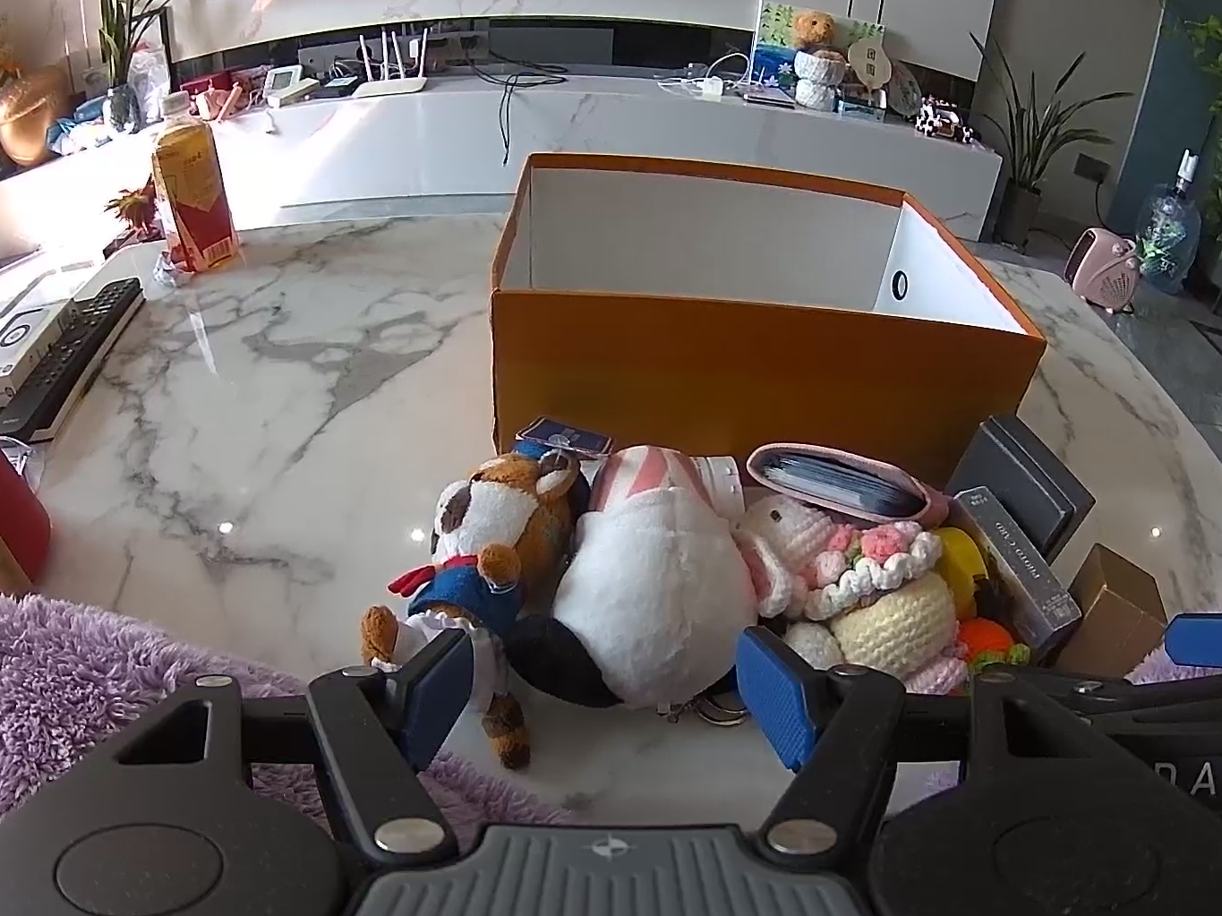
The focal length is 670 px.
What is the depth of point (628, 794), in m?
0.247
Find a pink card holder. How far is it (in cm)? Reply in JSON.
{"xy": [872, 492], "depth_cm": 26.5}
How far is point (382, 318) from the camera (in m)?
0.484
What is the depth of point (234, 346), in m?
0.454
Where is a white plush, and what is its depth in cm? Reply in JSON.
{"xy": [658, 596], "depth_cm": 23.8}
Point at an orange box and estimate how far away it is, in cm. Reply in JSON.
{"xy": [673, 302], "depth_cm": 29.0}
